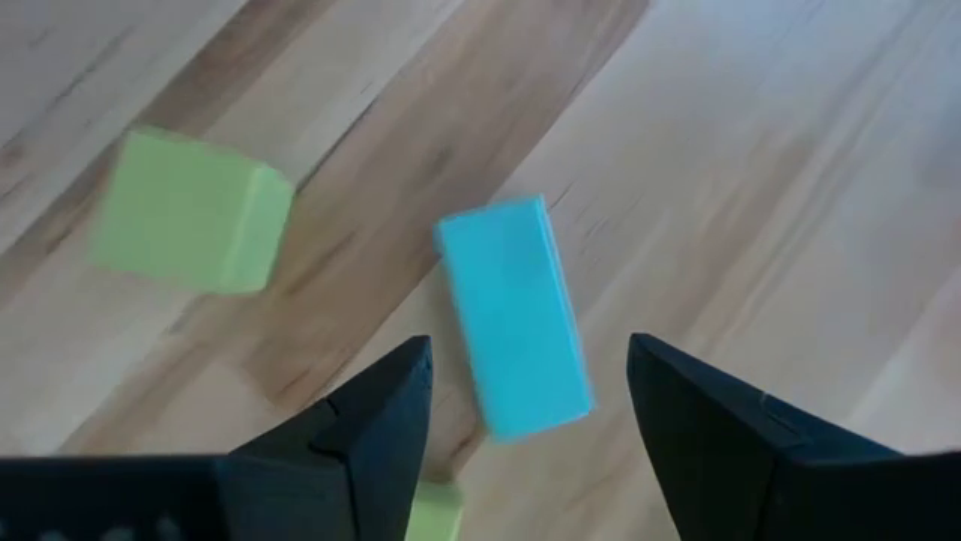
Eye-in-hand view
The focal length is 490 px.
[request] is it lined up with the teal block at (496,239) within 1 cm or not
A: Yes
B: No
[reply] B
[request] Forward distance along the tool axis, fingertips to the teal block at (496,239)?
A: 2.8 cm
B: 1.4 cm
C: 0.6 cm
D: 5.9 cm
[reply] A
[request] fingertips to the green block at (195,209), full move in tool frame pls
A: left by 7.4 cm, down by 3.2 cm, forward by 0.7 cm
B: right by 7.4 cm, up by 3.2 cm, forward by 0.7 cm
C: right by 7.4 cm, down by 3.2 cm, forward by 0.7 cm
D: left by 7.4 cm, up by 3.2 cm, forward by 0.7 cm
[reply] D
